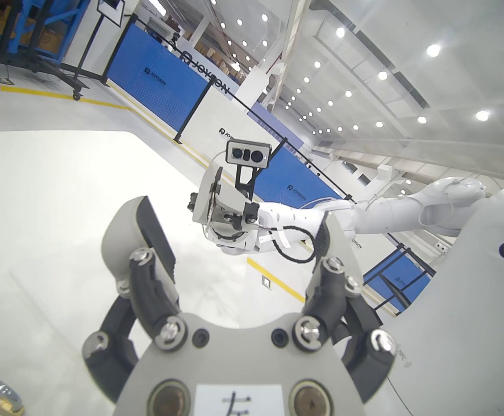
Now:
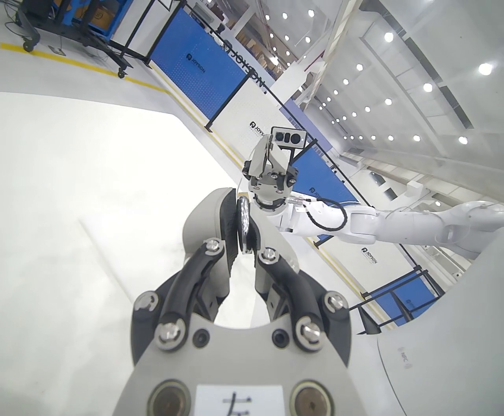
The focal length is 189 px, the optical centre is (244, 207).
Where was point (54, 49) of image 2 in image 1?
[1, 79]
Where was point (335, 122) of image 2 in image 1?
[302, 119]
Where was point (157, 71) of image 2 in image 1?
[115, 88]
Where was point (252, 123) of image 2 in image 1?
[222, 129]
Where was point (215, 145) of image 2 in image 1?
[187, 156]
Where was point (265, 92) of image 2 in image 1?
[230, 98]
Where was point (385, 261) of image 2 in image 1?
[370, 245]
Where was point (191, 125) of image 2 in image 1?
[158, 140]
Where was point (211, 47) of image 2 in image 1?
[170, 60]
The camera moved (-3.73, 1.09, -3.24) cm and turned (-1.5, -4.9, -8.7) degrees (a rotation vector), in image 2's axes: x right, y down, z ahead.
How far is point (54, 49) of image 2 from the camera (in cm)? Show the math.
In image 1: (1, 79)
Lens distortion: too large to triangulate
Depth: about 143.3 cm
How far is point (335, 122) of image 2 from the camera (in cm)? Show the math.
In image 1: (302, 119)
Lens distortion: small
Corrected for the turn = (302, 119) rotated by (1.5, 4.9, 8.7) degrees = (335, 121)
Parallax in y = 121 - 122 = -1 px, too small to triangulate
Depth: about 656.9 cm
